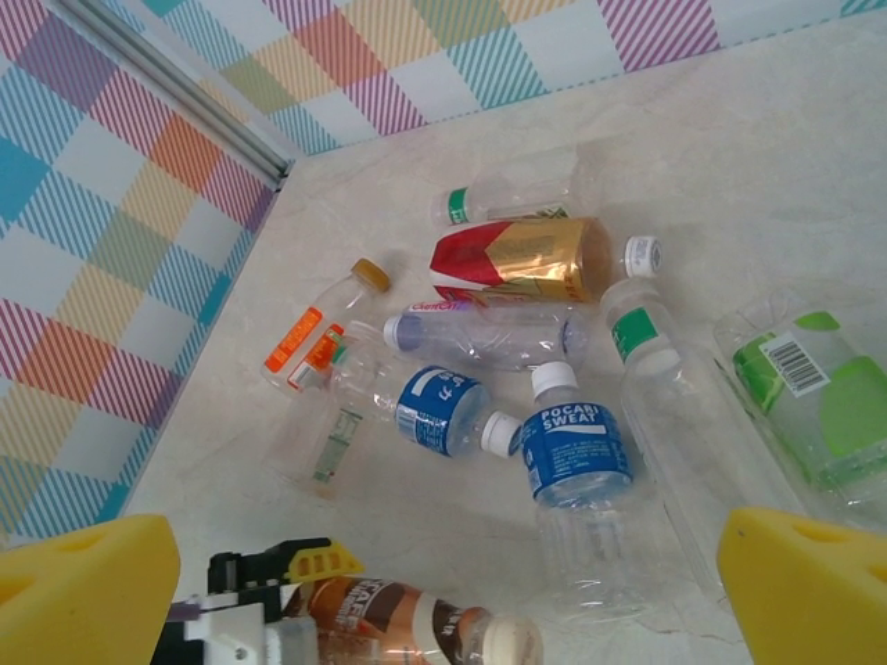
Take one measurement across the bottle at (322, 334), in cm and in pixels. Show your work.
Actual span ≈ 15.6 cm
Endpoints: (280, 390), (376, 266)
Apparent span = √((376 - 280)² + (390 - 266)²) = 157 px
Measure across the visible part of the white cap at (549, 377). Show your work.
Actual span ≈ 2.8 cm
Endpoints: (532, 381), (573, 372)
Apparent span = √((573 - 532)² + (381 - 372)²) = 42 px
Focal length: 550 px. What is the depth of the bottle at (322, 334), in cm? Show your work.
Depth = focal length · actual span / apparent span = 550 · 15.6 / 157 = 54.6 cm
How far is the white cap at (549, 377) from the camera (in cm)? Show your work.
Depth = focal length · actual span / apparent span = 550 · 2.8 / 42 = 36.7 cm
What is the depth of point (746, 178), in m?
0.404
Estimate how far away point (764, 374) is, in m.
0.285
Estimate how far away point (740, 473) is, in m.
0.267
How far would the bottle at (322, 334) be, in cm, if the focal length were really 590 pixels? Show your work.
Depth = focal length · actual span / apparent span = 590 · 15.6 / 157 = 58.6 cm
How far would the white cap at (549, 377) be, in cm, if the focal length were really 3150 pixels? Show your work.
Depth = focal length · actual span / apparent span = 3150 · 2.8 / 42 = 210.0 cm
